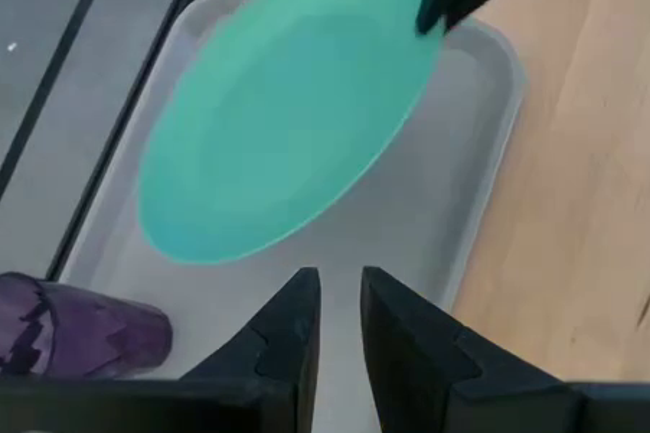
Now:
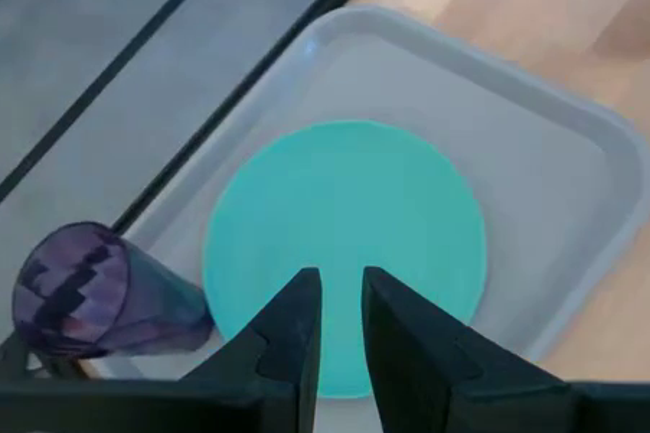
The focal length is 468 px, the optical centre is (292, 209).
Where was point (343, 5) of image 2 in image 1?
out of view
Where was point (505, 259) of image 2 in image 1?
[414, 181]
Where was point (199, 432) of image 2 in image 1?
on the gripper
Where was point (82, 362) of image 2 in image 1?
hidden
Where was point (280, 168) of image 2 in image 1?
[187, 166]
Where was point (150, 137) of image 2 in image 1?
[85, 181]
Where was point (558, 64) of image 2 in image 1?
out of view
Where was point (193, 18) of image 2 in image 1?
[90, 51]
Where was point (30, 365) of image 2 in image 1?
out of view
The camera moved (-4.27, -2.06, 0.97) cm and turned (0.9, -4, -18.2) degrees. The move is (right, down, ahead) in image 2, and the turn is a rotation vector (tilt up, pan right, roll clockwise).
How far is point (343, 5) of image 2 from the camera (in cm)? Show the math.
Match in image 1: out of view, so can't triangulate
Depth by eye ≈ 52.9 cm
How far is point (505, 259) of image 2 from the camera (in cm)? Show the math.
Match in image 1: (414, 181)
Lens distortion: small
With the camera's turn undone = (414, 181) rotated by (-0.9, 4, 18.2) degrees = (451, 233)
Shift in x = 451 − 505 = -54 px
Pixels from centre = 451 − 292 = 159 px
Depth = (focal length × move right − pixels from centre × move ahead) ÷ shift = (468 × (-4.27) − 159 × 0.97) ÷ (-54) = (-1998.36 − 154.23) ÷ (-54) = -2152.59 ÷ (-54) = 39.9 cm
